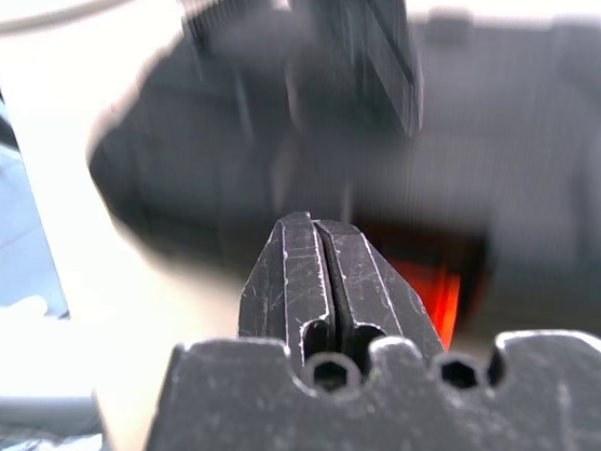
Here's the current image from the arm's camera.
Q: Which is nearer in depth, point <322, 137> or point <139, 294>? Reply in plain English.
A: The nearer one is point <322, 137>.
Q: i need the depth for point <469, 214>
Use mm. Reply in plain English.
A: It's 125 mm away.
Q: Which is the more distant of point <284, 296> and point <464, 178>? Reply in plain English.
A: I'd go with point <464, 178>.
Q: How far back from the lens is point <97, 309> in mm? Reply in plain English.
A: About 184 mm from the camera.
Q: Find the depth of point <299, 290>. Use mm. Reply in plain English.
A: Approximately 67 mm.
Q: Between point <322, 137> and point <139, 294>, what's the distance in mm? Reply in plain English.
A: I'd say 110 mm.
